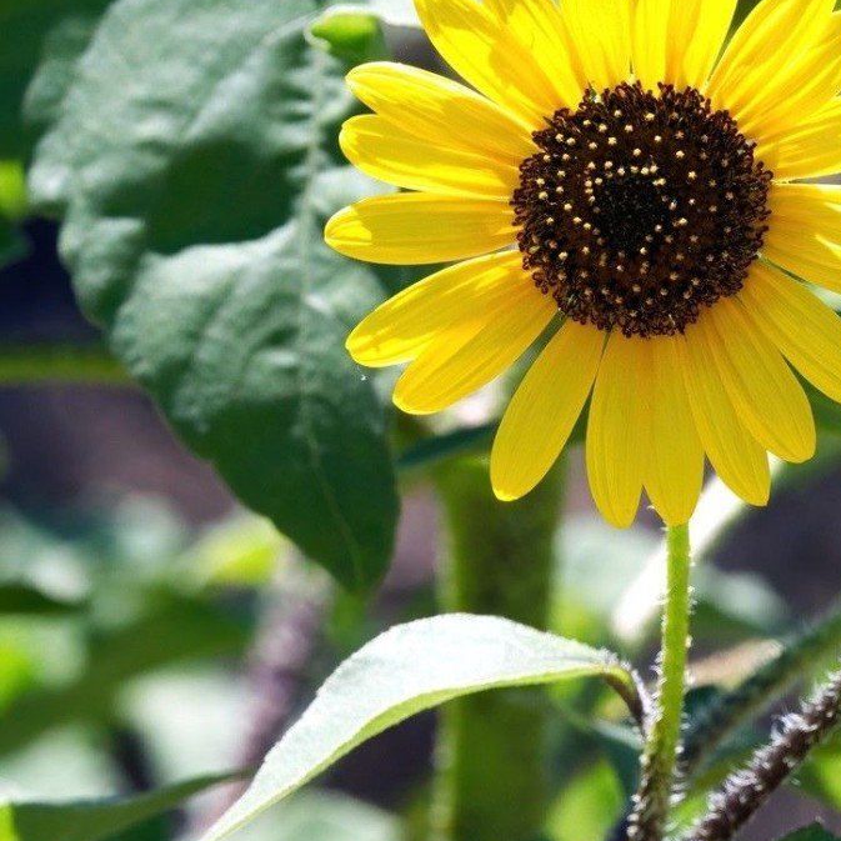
estimated width of the flower disk florets at 640,208	31 mm
estimated depth of the yellow ray floret tips at 640,210	403 mm
